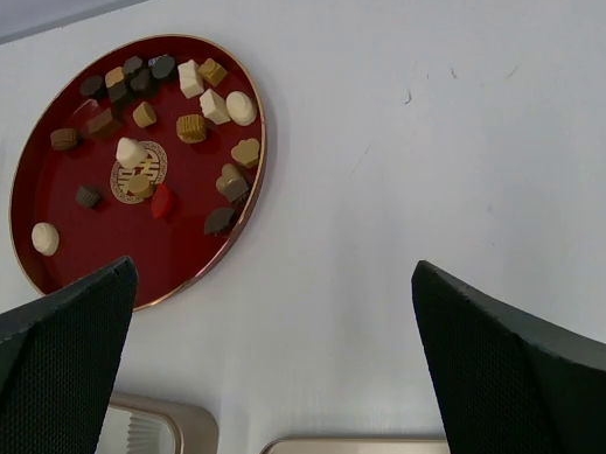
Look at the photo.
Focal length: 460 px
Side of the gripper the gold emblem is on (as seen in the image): left
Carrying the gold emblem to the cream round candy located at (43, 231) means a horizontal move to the left in the frame.
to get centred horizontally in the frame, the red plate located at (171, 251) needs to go right.
